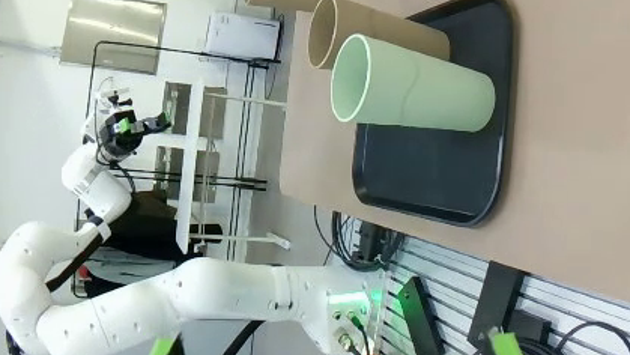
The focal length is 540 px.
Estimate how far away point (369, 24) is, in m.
0.573
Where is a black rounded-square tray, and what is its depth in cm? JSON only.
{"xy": [441, 175], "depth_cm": 62.9}
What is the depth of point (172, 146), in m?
4.390
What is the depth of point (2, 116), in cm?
391.0
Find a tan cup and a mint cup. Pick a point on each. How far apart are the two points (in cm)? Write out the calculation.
Tan cup: pixel (337, 17), depth ≈ 55.7 cm
Mint cup: pixel (390, 84), depth ≈ 48.4 cm
Offset in the image plane ≈ 10.0 cm
Depth offset = 55.7 − 48.4 = 7.3 cm
Straight-line distance = √(offset in the image plane² + depth offset²) = √(10.0² + 7.3²) = 12.4 cm
